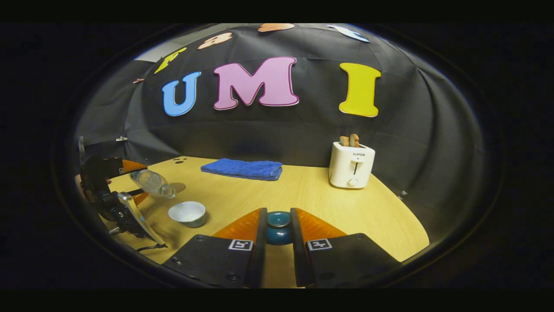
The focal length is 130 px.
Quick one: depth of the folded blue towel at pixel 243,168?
around 54.7 cm
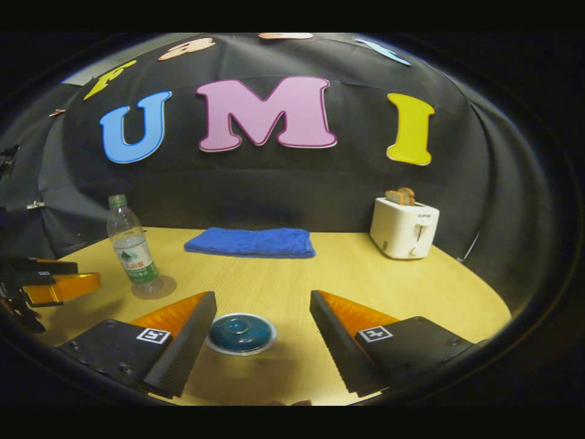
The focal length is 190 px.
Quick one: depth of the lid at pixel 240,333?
around 17.7 cm
